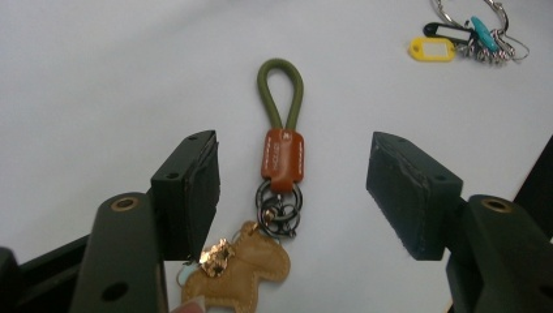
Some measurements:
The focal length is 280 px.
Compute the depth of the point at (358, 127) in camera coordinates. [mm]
208 millimeters
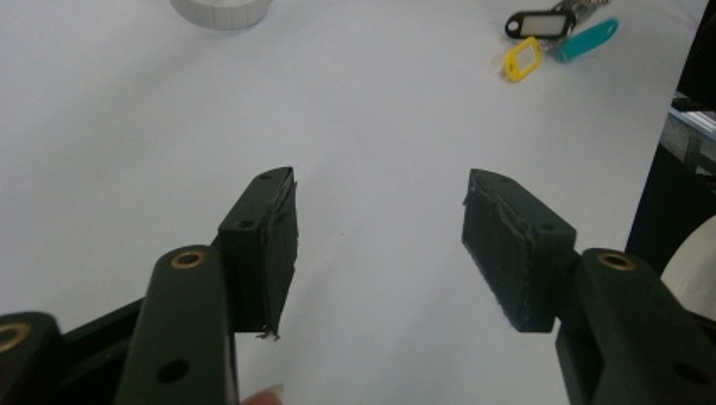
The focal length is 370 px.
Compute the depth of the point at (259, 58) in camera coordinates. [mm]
217 millimeters
